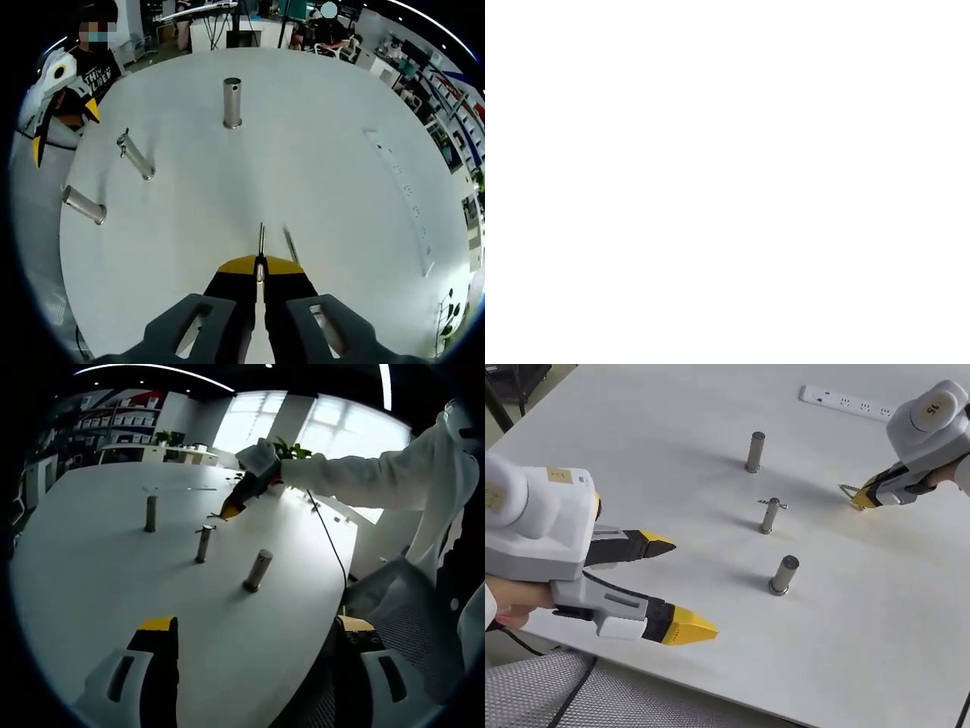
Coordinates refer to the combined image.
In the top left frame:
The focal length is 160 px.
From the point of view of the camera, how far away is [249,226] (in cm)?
14.2

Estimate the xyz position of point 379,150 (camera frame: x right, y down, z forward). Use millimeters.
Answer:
(220, -59, 208)

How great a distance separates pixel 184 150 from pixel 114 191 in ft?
0.345

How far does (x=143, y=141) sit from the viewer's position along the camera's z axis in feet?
0.587

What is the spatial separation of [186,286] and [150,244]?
5.3 centimetres

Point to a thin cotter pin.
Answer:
[261, 241]

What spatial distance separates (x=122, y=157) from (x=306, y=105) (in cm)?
29.3

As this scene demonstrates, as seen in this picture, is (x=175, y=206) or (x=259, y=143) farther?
(x=259, y=143)

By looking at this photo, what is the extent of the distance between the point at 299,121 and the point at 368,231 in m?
0.172

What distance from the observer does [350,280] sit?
0.397 ft

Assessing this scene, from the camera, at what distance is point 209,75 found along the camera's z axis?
0.266 metres

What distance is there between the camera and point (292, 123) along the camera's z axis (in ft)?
0.684

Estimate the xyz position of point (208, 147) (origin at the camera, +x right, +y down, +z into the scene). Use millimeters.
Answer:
(-51, -45, 179)

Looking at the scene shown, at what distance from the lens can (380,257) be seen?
5.16 inches

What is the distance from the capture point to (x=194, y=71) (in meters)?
0.277

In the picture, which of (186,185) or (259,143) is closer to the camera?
(186,185)

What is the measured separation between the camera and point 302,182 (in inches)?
6.58

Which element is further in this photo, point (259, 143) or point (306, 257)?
point (259, 143)
